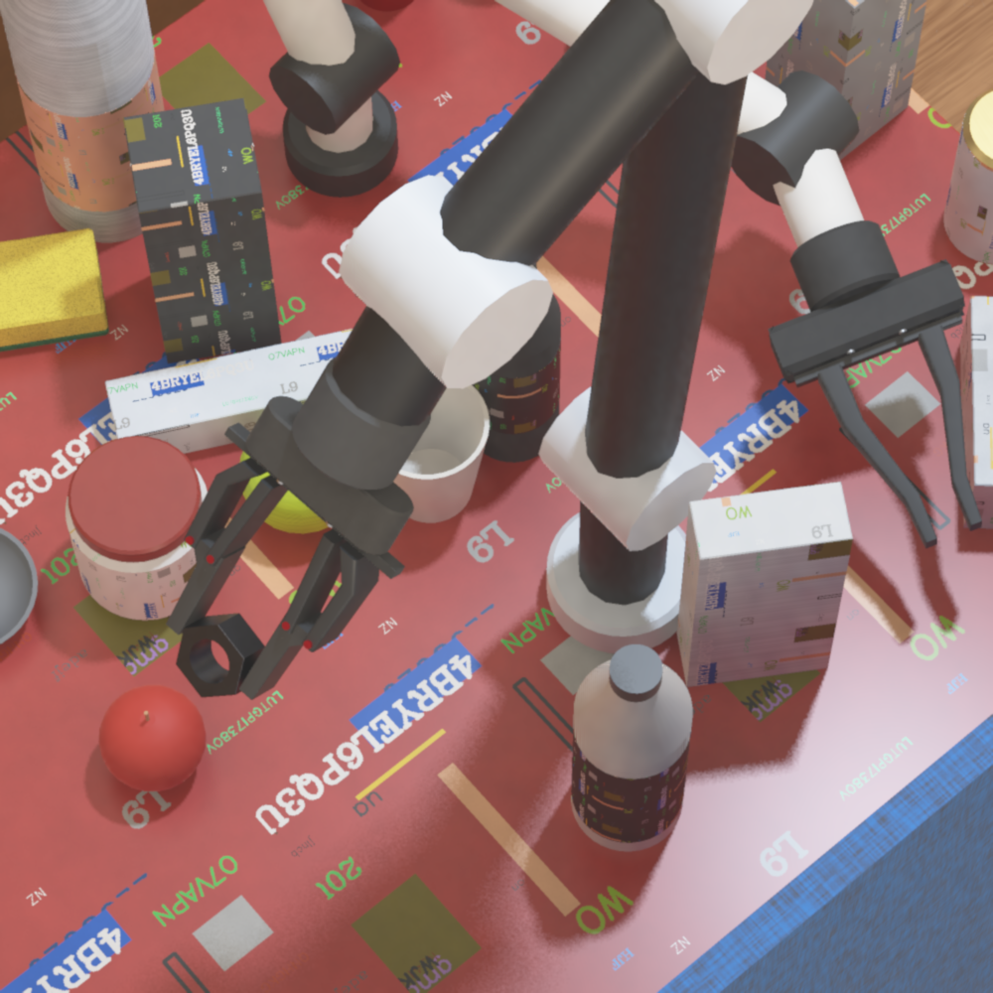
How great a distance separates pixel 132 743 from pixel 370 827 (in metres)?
0.16

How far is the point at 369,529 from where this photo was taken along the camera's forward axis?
1758mm

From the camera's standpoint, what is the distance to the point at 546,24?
7.064ft

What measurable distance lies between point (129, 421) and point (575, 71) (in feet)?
2.15

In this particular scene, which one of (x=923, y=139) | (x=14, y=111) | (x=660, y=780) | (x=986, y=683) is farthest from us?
(x=14, y=111)

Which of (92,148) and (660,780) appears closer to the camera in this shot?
(660,780)

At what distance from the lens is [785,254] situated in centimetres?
233.0

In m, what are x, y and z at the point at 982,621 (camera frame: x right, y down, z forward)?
(0.304, 0.078, 2.213)

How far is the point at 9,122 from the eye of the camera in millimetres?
2781

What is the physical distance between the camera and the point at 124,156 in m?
2.25

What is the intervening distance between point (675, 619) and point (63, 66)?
1.658 ft

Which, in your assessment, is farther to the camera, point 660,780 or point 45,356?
point 45,356

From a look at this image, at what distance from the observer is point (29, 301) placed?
2.28 meters

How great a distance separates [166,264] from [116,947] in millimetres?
420

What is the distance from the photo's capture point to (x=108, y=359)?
7.543 feet

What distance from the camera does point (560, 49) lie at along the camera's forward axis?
94.55 inches

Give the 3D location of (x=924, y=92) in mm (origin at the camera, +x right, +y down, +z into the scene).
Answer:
(399, -376, 3296)

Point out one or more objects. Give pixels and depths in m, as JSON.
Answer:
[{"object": "jar", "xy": [134, 524], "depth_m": 2.140}, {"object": "bottle", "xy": [630, 750], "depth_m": 2.015}]
